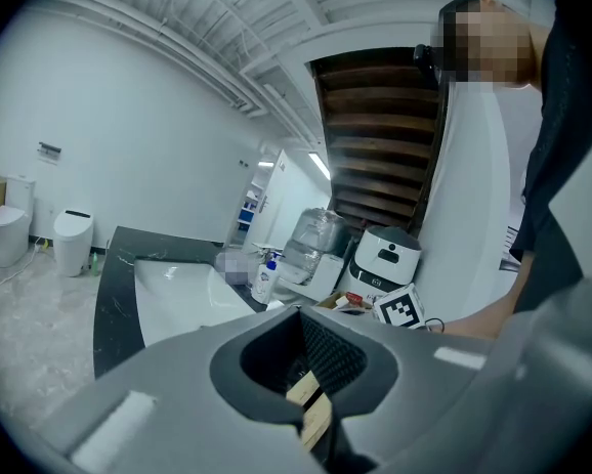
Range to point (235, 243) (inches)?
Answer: 126.5 inches
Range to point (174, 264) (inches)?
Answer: 20.1 inches
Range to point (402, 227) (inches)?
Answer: 80.4 inches
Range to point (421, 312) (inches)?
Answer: 7.5 inches
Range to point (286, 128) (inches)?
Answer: 99.5 inches
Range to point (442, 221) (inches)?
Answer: 39.3 inches
